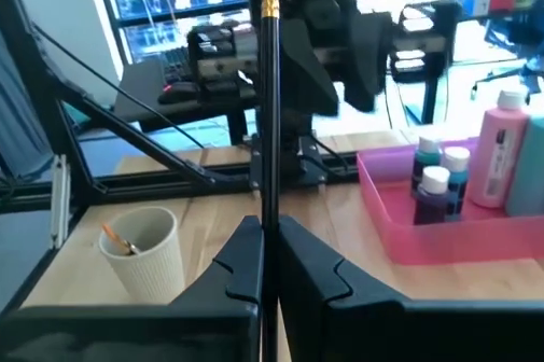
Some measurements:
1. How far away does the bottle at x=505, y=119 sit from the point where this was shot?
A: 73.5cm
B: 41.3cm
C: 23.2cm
B
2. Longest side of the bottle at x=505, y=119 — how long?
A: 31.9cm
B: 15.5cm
B
